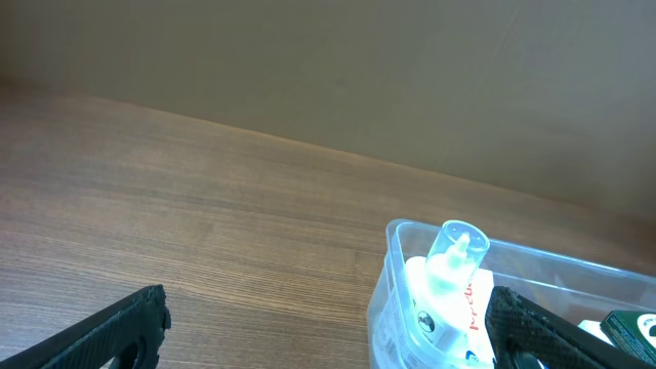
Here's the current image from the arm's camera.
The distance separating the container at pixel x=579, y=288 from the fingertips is 32.0cm.
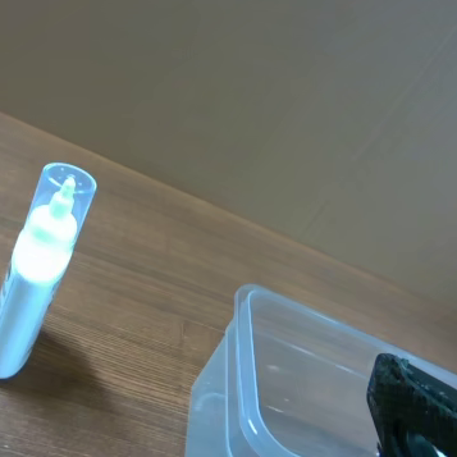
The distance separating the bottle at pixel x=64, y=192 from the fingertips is 14.7cm.
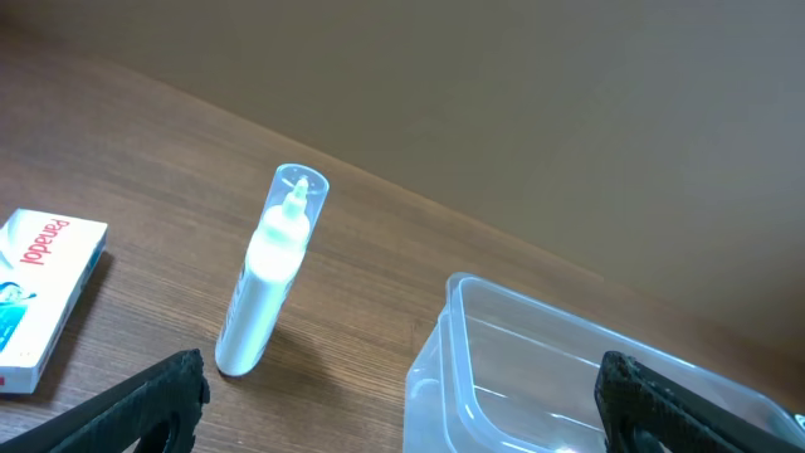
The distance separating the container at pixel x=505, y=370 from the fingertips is 24.4cm.
